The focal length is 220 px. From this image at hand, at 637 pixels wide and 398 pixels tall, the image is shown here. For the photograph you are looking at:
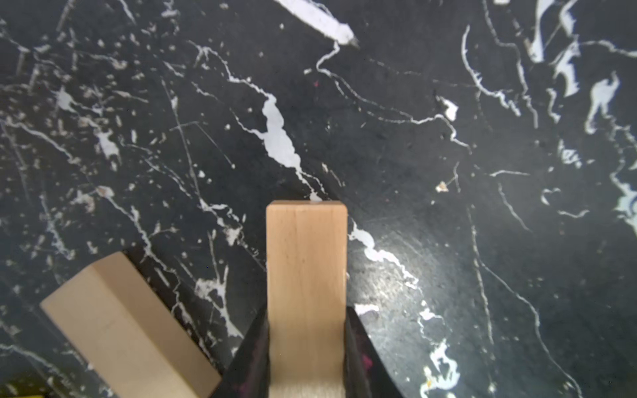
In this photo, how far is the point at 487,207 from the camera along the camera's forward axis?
0.317 feet

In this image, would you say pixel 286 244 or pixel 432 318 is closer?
pixel 286 244

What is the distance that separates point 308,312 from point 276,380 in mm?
27

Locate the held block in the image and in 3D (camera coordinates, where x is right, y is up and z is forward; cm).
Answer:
(306, 275), at (-0.2, -2.7, 8.1)

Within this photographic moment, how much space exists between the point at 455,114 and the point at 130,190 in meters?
0.137

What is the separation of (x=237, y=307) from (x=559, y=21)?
174 mm

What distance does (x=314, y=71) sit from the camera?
0.089 meters

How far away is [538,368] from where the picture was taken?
0.106m

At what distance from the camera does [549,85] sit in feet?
0.302

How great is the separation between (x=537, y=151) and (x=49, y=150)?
20.1 cm

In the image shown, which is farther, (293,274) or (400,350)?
(400,350)

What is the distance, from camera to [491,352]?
0.342ft

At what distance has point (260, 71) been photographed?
0.289 feet

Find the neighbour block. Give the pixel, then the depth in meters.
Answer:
(127, 330), 0.084 meters

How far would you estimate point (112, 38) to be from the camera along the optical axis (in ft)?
0.279

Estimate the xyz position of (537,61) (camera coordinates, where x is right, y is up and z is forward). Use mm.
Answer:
(92, 51, 91)

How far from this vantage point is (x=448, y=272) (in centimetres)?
9.9

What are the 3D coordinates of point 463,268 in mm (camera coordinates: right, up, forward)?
(68, -31, 99)
